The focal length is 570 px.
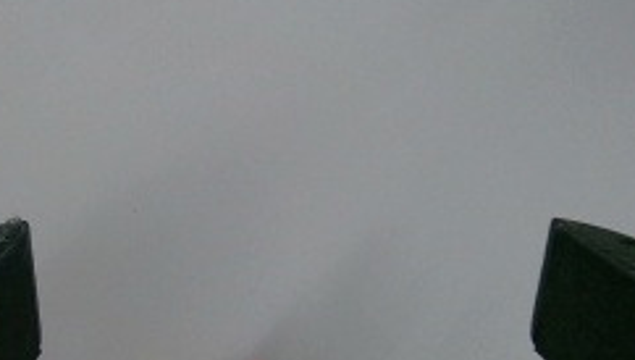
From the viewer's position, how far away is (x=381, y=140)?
0.202 metres

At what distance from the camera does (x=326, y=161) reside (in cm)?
19.6

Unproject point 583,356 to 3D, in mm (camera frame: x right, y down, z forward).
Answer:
(40, 27, 92)

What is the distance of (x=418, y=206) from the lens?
185mm

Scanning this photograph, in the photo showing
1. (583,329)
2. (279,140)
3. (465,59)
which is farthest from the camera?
(465,59)

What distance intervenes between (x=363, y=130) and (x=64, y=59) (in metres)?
0.130

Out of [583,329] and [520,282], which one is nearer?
[583,329]

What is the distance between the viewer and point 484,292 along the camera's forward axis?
6.54 inches

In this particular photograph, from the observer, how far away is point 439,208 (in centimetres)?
18.5

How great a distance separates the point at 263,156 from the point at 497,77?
9.1 centimetres

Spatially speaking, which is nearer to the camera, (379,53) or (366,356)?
(366,356)

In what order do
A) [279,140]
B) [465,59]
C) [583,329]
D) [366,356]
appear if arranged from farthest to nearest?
1. [465,59]
2. [279,140]
3. [366,356]
4. [583,329]

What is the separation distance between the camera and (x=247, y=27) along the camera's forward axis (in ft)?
0.795

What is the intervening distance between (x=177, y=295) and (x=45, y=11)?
6.61 inches

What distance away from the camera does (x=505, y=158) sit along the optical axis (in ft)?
0.649

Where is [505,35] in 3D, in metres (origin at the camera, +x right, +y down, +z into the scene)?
(0.071, -0.055, 0.238)

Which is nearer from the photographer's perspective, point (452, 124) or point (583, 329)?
point (583, 329)

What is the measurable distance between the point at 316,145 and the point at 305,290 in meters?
0.056

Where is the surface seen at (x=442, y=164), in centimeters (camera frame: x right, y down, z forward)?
(4.0, -0.5, 19.6)

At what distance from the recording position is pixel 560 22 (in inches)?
9.56

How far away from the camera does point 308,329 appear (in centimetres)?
15.7

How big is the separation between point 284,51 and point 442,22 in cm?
6.4

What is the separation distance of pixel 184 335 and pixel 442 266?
0.077 meters
